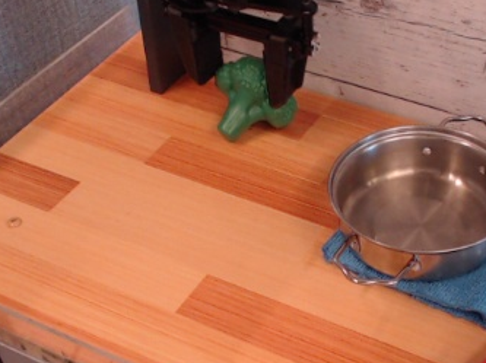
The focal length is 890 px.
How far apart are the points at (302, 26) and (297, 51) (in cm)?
1.6
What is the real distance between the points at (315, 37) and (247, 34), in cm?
4.2
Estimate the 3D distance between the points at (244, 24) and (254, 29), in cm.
0.7
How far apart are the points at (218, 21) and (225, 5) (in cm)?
2.5
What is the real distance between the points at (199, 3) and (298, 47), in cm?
7.1
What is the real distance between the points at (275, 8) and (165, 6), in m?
0.082
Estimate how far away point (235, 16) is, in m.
0.509
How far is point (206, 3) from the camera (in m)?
0.519
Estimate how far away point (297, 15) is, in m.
0.479
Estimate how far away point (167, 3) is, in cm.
52.4
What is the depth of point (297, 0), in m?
0.485
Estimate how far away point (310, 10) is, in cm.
47.8
